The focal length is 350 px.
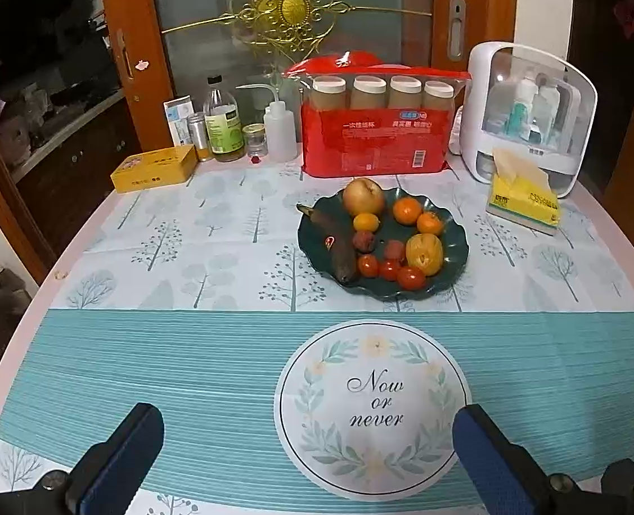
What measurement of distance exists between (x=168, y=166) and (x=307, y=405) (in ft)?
1.85

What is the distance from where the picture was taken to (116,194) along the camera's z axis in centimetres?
68.6

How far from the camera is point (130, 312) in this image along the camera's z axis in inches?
16.61

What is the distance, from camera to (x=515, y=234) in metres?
0.52

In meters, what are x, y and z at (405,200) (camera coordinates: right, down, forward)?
(0.135, -0.089, 0.516)

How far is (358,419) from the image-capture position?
0.31m

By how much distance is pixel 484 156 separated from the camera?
597mm

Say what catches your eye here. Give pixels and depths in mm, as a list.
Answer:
- yellow box (154,168): 660 mm
- apple (364,197): 499 mm
- white storage box (529,117): 561 mm
- yellow fruit (425,253): 419 mm
- dark green scalloped plate (454,261): 445 mm
- dark overripe banana (335,252): 439 mm

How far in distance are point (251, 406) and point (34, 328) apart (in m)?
0.39

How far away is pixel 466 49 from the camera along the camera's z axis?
63.5 centimetres

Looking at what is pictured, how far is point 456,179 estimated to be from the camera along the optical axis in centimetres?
65.3

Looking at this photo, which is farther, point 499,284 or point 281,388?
point 499,284

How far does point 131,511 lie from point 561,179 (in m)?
0.87

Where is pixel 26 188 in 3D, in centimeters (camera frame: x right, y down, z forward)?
(-115.8, -34.0, 102.1)

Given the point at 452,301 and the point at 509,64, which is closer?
the point at 452,301

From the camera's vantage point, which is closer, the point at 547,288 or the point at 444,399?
the point at 444,399

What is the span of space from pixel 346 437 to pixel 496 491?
249 mm

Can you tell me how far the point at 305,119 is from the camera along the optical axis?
1.867 feet
